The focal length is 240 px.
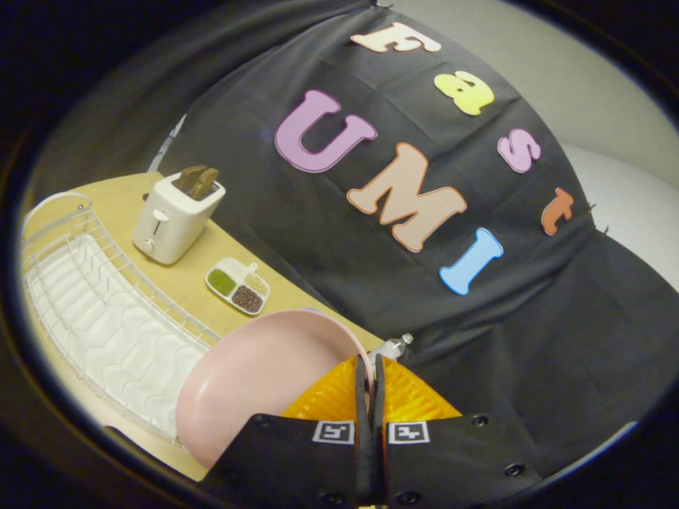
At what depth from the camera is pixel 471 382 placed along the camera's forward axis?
31.42 inches

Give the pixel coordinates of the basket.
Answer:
[265, 376]

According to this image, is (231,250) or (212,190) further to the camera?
(231,250)

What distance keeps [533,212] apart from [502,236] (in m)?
0.208

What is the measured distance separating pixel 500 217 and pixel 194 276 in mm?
1027

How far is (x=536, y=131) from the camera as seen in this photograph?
0.596 m

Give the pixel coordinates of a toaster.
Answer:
[173,216]

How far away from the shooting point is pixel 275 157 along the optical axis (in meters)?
0.715

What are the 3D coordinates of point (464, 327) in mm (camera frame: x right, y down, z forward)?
(560, 383, 918)

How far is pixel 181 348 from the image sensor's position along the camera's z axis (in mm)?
314

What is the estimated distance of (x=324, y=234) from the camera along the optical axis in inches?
31.79

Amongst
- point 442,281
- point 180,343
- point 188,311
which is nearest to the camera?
point 180,343

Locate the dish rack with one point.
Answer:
[116, 314]

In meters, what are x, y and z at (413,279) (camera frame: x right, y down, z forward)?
(0.280, 0.108, 0.859)

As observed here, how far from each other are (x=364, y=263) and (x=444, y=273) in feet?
1.034

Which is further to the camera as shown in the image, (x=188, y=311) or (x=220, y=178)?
(x=220, y=178)

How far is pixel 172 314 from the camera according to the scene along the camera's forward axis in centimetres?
35.8

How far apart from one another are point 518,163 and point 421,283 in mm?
701

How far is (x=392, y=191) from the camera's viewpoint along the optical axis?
74.4 cm

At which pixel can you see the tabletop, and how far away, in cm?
(195, 277), 50.4 cm

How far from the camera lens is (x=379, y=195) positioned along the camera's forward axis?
0.752 meters
